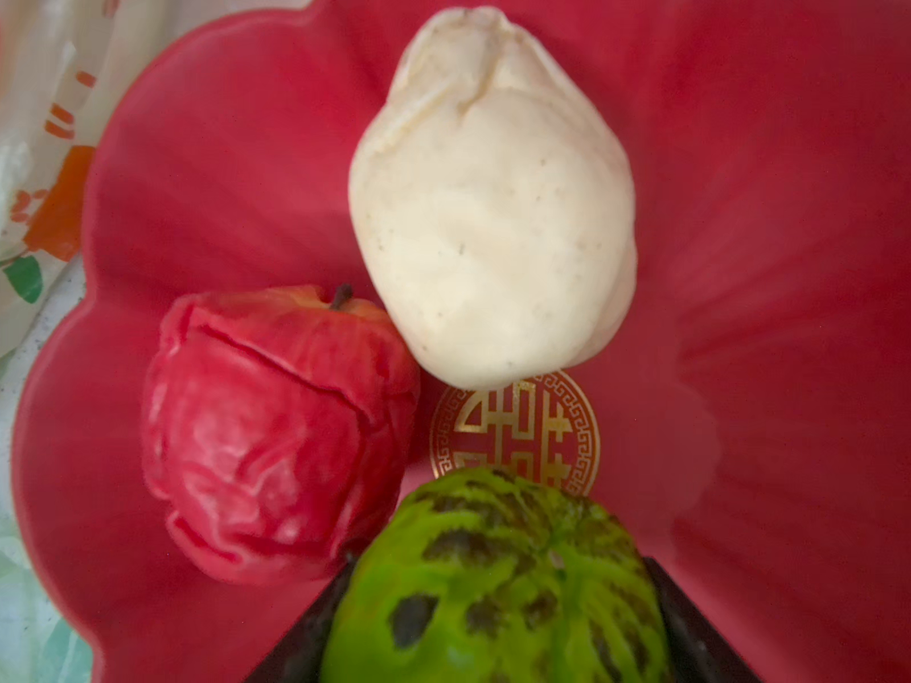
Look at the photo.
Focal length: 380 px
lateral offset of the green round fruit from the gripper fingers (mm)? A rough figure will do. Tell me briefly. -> Close to 1 mm right.
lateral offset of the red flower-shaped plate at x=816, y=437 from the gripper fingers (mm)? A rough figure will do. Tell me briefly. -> Close to 91 mm right.
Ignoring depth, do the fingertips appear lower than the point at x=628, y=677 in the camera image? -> No.
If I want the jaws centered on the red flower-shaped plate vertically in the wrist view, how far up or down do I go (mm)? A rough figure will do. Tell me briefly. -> Looks like 21 mm up.
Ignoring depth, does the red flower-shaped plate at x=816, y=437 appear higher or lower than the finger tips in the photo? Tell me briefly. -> In the photo, the red flower-shaped plate at x=816, y=437 appears higher than the finger tips.
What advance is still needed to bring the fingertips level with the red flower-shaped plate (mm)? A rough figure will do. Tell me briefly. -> The red flower-shaped plate: 25 mm.
